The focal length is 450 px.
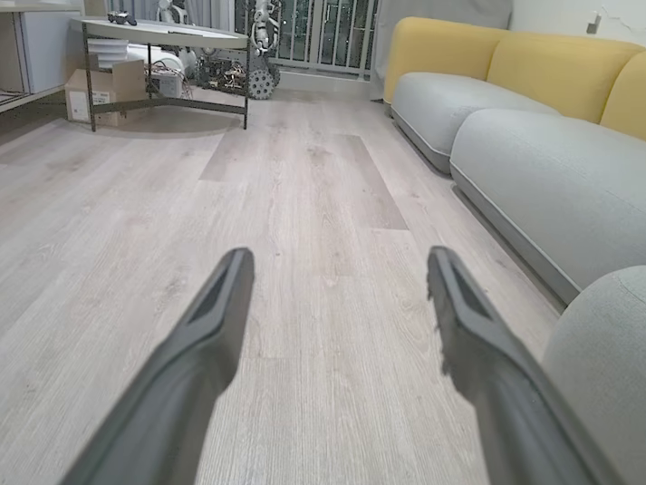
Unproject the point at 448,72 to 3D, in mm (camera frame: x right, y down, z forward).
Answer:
(841, -1140, 2850)

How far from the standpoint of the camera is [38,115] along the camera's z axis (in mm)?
2216

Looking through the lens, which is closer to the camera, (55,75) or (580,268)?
(580,268)

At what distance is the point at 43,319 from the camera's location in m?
0.918

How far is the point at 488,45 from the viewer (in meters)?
2.758

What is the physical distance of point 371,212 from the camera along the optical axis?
1544 mm

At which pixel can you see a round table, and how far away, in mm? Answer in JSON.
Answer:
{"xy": [164, 36], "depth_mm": 1937}

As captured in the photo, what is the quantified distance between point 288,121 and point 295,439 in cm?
222.9

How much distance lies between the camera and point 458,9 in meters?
3.399

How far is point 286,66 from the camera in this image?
392.3 cm

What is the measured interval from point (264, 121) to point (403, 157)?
2.894 ft

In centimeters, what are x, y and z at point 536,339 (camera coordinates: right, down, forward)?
(47.9, 21.8, 98.1)

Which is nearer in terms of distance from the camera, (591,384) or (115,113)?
(591,384)

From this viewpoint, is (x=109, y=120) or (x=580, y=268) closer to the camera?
(x=580, y=268)

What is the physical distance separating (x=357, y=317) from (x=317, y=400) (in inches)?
10.00

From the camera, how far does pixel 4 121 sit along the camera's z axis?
2.074 metres

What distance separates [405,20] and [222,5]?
4.980 feet

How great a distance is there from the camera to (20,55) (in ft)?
5.712
